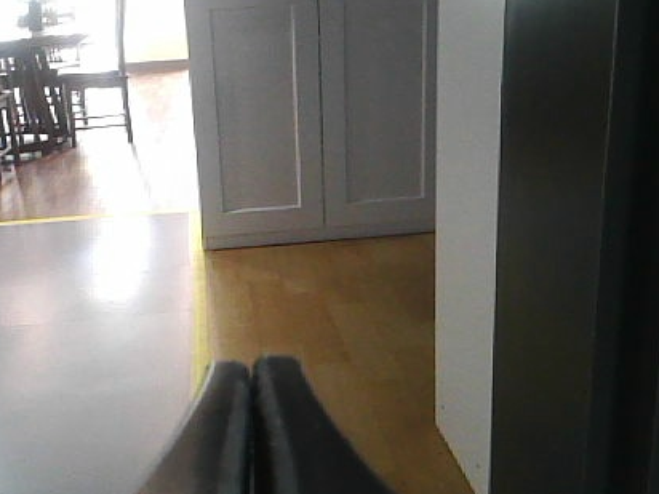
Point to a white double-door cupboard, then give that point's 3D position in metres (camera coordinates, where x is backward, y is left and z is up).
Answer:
(307, 43), at (-2.591, 0.072, 0.676)

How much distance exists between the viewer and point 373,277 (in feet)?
8.292

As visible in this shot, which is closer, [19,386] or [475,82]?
[475,82]

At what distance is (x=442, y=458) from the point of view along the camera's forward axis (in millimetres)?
1670

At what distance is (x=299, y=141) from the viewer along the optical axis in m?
2.707

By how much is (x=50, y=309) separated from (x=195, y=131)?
0.762 meters

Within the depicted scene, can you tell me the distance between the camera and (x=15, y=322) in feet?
7.595

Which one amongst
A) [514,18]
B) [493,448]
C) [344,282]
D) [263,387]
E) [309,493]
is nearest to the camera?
[309,493]

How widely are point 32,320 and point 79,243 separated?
65.0cm

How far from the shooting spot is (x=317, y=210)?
2.796 meters

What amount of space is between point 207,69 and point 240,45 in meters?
0.137

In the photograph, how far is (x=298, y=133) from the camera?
269.7 cm

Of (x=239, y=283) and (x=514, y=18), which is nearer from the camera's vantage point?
(x=514, y=18)

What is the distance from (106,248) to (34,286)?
36.0cm

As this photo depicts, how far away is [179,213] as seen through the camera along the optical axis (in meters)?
3.192

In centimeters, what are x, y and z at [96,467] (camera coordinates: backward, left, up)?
(-167.2, 50.2, -47.7)

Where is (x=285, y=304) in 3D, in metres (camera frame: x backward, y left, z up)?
(-2.363, 0.134, -0.175)

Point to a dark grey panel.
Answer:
(571, 186)

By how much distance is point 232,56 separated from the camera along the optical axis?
256.3 cm
